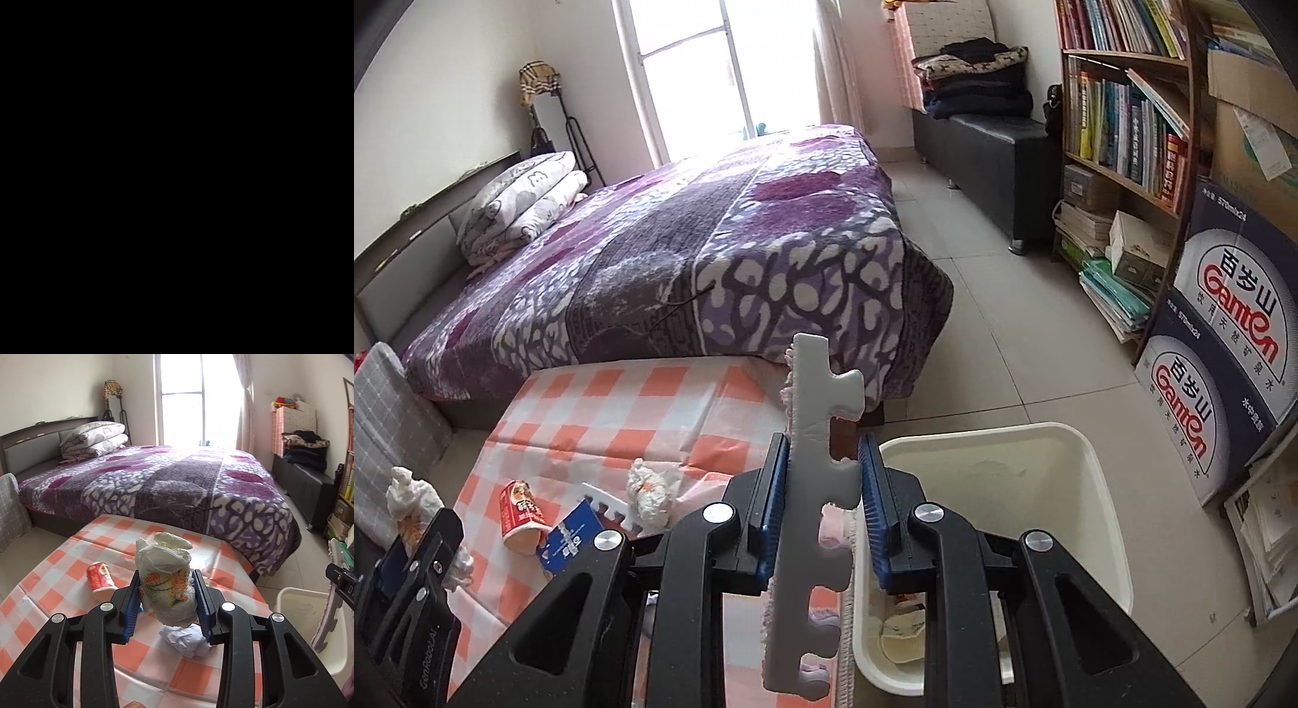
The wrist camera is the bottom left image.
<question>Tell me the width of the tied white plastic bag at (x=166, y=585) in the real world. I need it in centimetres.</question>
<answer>3.0 centimetres</answer>
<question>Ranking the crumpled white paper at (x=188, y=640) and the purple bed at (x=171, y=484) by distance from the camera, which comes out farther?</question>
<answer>the purple bed</answer>
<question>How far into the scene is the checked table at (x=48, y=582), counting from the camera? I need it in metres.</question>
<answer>0.342 metres</answer>
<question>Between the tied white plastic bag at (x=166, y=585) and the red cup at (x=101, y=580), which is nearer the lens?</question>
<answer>the tied white plastic bag</answer>
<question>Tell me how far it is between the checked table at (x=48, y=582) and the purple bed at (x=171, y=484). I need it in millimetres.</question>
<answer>511 millimetres</answer>
